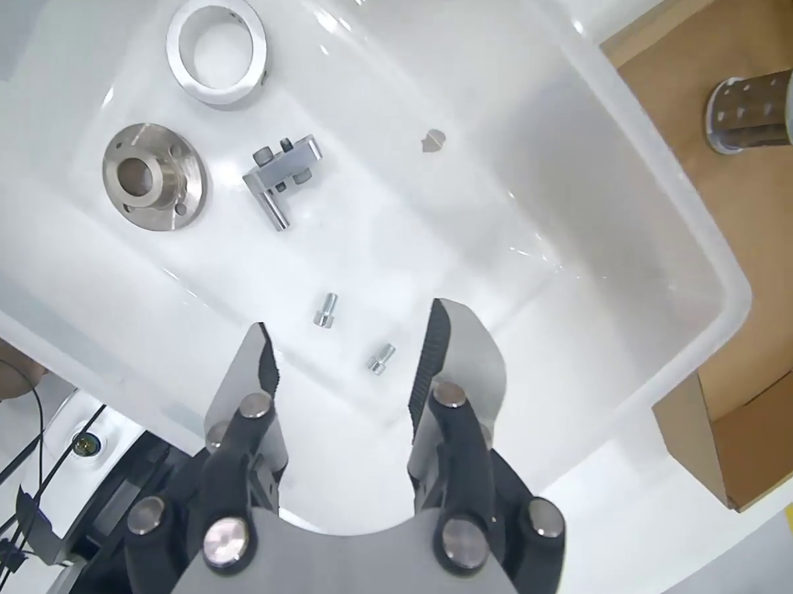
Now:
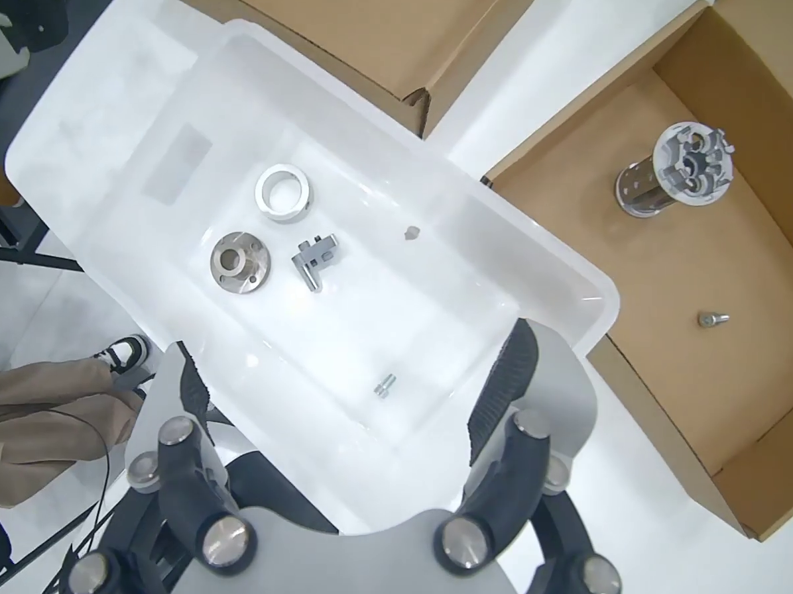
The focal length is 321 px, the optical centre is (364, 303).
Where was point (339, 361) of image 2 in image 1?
[319, 324]
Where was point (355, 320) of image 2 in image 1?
[341, 272]
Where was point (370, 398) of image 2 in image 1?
[362, 373]
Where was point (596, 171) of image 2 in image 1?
[693, 79]
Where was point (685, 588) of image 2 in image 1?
[646, 521]
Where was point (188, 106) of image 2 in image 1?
out of view
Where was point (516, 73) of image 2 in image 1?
out of view
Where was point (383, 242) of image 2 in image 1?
[388, 156]
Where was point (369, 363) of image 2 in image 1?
[360, 327]
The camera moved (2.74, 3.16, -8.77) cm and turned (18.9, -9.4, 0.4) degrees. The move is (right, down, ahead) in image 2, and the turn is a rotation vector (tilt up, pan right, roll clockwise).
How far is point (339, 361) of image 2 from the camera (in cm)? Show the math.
Match in image 1: (319, 324)
Lens distortion: small
Corrected for the turn = (319, 324) rotated by (-18.9, 9.4, -0.4) degrees = (372, 437)
Parallax in y = 437 - 361 = 76 px
Pixels from centre = 437 - 303 = 134 px
Depth = (focal length × move down - pixels from centre × move ahead) / parallax = (321 × 3.16 - 134 × (-8.77)) / 76 = (1014.36 - (-1175.18)) / 76 = 2189.54 / 76 = 28.8 cm
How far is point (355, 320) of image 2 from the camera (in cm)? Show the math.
Match in image 1: (341, 272)
Lens distortion: small
Corrected for the turn = (341, 272) rotated by (-18.9, 9.4, -0.4) degrees = (395, 380)
Parallax in y = 380 - 320 = 60 px
Pixels from centre = 380 - 303 = 77 px
Depth = (focal length × move down - pixels from centre × move ahead) / parallax = (321 × 3.16 - 77 × (-8.77)) / 60 = (1014.36 - (-675.29)) / 60 = 1689.65 / 60 = 28.2 cm
